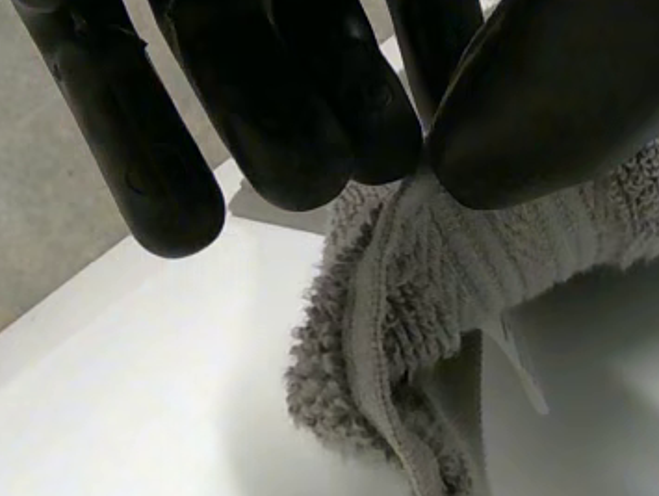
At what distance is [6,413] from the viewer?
450mm

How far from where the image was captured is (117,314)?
19.00 inches

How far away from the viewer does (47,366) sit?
1.559ft

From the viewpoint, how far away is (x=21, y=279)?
60.6cm

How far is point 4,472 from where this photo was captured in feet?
1.25

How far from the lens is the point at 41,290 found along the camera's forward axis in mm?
611

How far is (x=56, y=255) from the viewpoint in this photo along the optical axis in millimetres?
609

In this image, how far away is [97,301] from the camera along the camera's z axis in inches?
20.76

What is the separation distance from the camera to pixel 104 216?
0.61 metres
